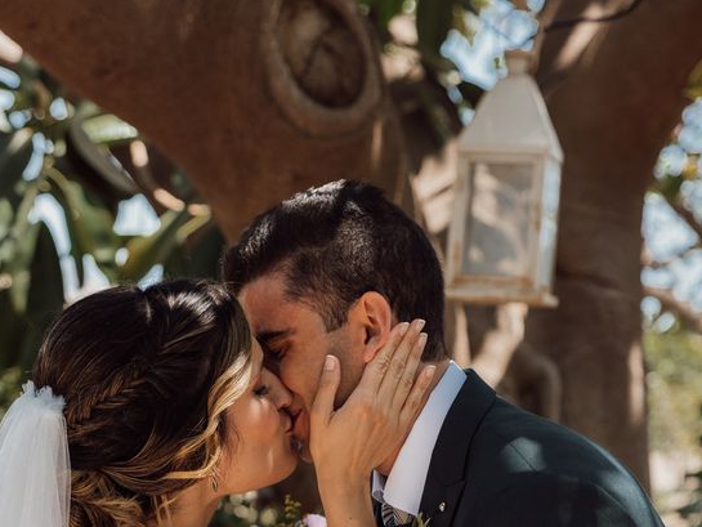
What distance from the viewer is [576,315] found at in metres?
5.16

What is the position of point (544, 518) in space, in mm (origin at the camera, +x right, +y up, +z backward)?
(328, -434, -2207)

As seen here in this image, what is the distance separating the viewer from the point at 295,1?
3608mm

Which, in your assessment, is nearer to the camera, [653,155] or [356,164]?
[356,164]

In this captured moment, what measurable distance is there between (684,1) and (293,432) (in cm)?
269

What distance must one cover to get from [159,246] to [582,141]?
1762 millimetres

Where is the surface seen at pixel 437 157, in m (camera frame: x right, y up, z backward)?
(0.35, 0.42, -5.21)

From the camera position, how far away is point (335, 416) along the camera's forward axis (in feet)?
8.46

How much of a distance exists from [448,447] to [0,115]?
4.25 metres

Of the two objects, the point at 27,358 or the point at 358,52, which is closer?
the point at 358,52

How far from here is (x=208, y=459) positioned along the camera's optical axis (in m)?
2.76

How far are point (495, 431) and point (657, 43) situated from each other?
2.81 m

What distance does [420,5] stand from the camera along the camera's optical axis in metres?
5.39

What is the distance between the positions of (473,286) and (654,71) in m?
1.63

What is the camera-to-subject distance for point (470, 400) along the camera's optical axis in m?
2.58

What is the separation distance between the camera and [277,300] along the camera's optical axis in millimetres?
2788

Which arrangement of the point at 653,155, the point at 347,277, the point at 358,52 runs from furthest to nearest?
the point at 653,155, the point at 358,52, the point at 347,277

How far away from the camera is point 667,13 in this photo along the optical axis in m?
4.84

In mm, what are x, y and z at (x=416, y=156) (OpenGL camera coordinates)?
(264, 430, -5230)

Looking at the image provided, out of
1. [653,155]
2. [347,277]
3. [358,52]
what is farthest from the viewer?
[653,155]

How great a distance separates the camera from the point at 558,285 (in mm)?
5228

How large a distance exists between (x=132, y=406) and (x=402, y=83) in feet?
10.6
